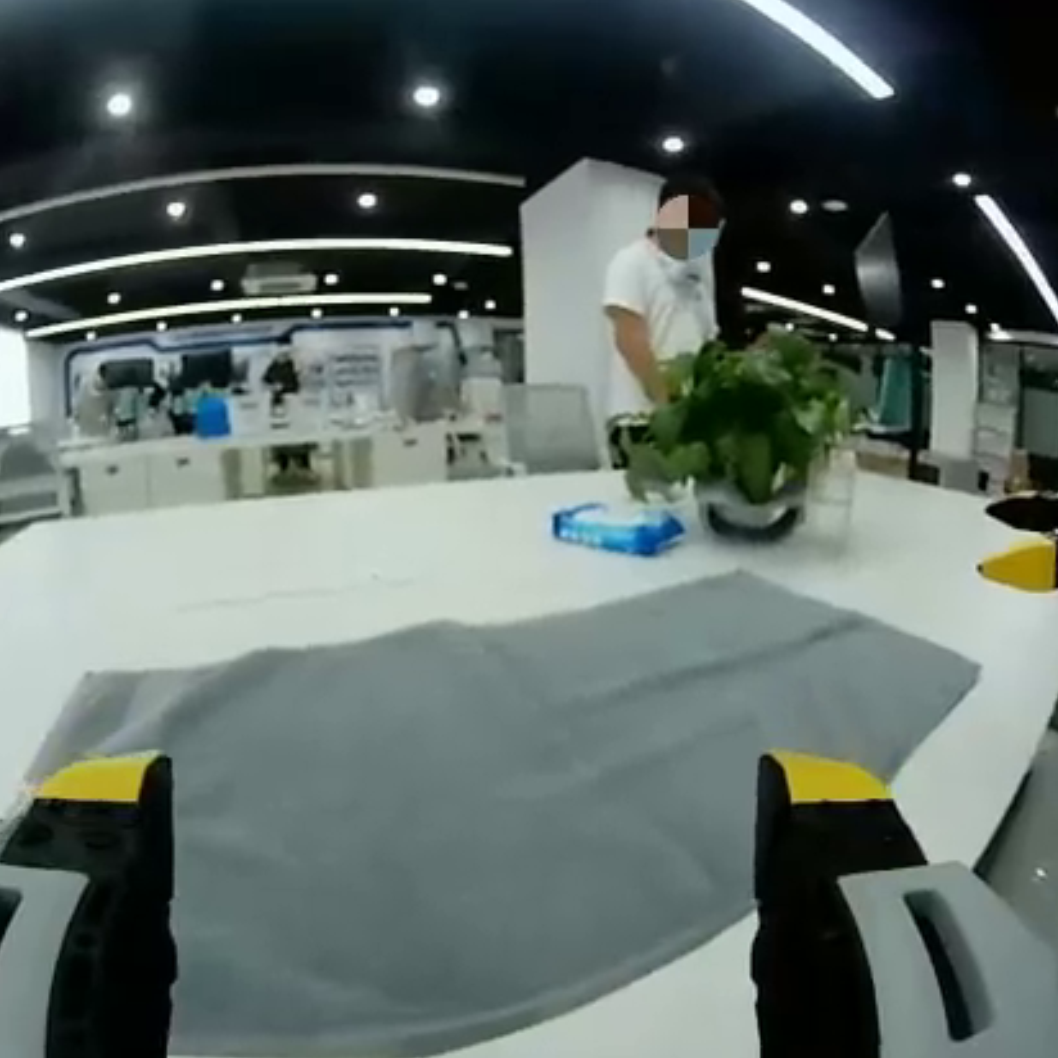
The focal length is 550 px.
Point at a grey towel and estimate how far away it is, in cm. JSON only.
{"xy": [453, 828], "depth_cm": 24.8}
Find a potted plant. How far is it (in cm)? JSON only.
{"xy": [745, 424], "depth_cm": 65.4}
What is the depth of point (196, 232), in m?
4.191
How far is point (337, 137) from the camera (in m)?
3.059
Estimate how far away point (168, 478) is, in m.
2.478
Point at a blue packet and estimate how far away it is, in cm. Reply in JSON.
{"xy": [643, 532], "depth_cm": 68.2}
